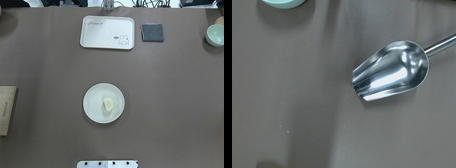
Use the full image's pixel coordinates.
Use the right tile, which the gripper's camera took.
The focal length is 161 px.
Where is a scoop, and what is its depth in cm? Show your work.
Location: (391, 71)
Endpoints: (399, 41), (411, 89)
Size in pixels = √((411 − 399)² + (89 − 41)²) = 49 px
Real size ≈ 9.7 cm
Distance = focal length × real size ÷ size in pixels = 161 × 9.7 ÷ 49 = 31.9 cm
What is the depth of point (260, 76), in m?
0.354
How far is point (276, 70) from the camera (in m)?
0.355
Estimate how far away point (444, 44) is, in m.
0.309
